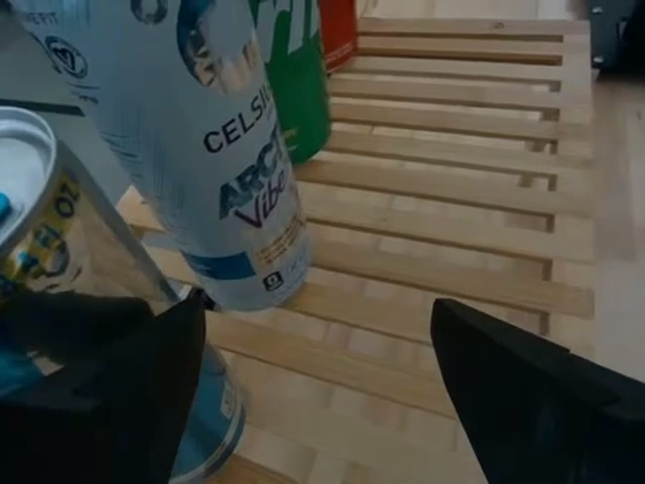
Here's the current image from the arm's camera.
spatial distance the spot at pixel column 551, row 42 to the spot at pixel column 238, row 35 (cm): 26.7
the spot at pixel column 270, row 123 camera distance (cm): 13.8
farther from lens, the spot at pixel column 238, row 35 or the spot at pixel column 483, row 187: spot at pixel column 483, row 187
